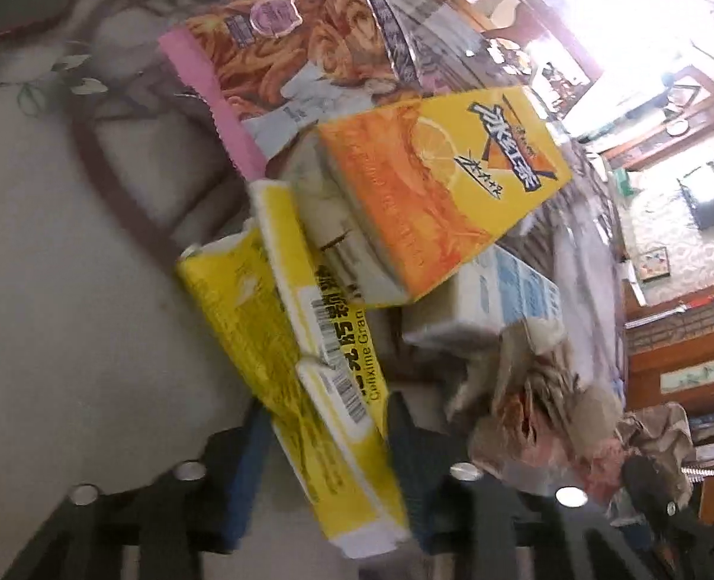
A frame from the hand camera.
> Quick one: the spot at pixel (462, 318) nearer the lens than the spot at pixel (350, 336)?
no
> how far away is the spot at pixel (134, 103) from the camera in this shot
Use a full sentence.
From the viewpoint of this photo, the spot at pixel (134, 103) is 133 mm away.
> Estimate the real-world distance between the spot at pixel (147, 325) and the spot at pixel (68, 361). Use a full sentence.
The real-world distance between the spot at pixel (147, 325) and the spot at pixel (68, 361) is approximately 32 mm.
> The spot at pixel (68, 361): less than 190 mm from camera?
yes
